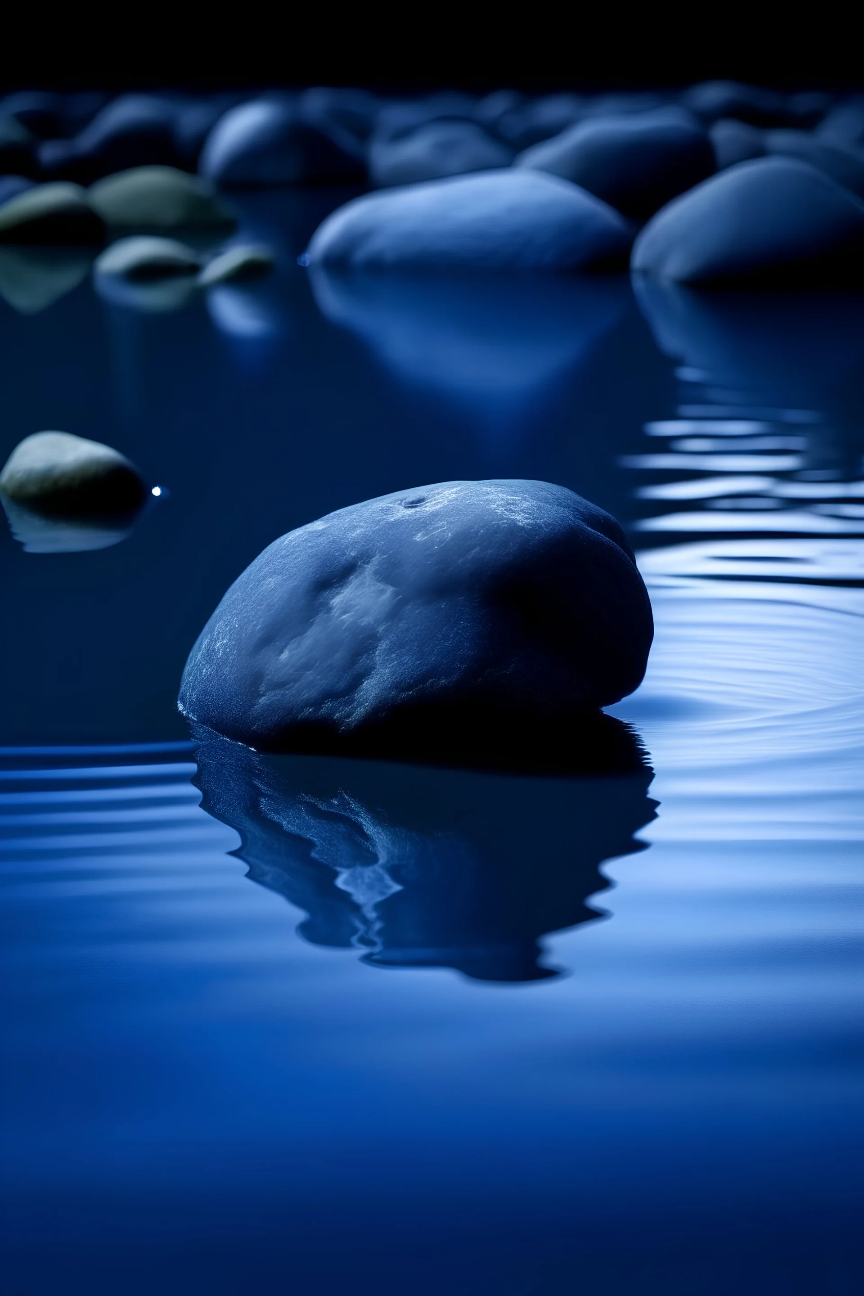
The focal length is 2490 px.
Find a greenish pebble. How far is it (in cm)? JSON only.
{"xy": [158, 201], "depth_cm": 181.9}
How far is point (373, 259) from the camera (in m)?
1.55
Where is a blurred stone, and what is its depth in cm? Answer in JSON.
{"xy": [630, 157], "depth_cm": 177.0}
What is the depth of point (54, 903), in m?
0.70
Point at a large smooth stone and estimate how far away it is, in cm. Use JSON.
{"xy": [424, 625], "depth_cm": 75.9}
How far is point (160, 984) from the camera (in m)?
0.68
